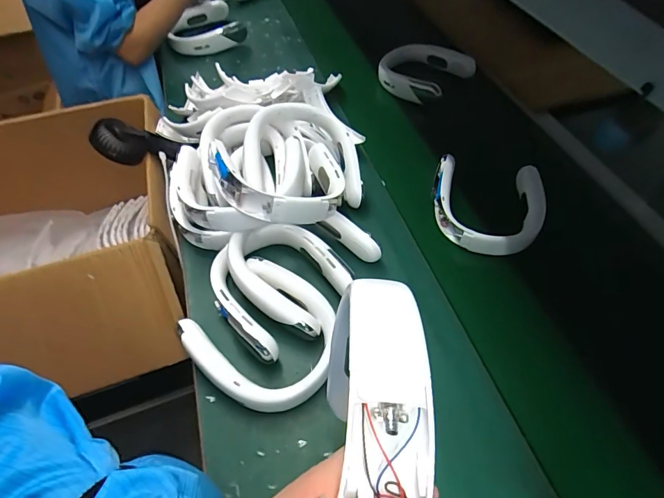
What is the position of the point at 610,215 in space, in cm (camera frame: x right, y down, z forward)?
(48.3, -5.7, 68.7)

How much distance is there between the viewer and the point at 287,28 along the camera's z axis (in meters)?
1.196

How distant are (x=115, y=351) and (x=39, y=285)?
0.468 feet

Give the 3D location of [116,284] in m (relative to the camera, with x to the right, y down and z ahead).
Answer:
(-0.327, 0.054, 0.601)

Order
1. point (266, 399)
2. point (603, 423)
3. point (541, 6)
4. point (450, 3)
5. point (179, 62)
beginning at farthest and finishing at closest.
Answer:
1. point (450, 3)
2. point (179, 62)
3. point (603, 423)
4. point (266, 399)
5. point (541, 6)

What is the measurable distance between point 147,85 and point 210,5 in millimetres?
342

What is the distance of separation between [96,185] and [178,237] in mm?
496

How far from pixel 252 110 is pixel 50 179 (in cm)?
60.6

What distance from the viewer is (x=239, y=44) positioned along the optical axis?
1.099m

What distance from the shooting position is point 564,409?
2.269 feet

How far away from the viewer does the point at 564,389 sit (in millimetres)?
696

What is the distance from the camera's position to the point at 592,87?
3.007 feet

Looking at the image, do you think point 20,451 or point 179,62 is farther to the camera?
point 179,62

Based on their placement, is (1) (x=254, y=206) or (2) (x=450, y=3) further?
(2) (x=450, y=3)

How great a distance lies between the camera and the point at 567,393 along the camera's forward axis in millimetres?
694

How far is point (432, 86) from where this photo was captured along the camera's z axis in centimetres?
90.4

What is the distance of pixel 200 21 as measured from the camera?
1149 millimetres

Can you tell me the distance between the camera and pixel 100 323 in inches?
23.45

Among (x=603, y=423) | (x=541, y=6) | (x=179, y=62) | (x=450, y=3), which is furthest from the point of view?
(x=450, y=3)

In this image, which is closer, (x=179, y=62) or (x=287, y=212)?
(x=287, y=212)

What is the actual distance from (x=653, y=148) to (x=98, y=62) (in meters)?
1.672

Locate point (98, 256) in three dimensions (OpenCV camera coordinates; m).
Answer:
(-0.350, 0.011, 0.592)

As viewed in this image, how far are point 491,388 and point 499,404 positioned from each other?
0.076ft
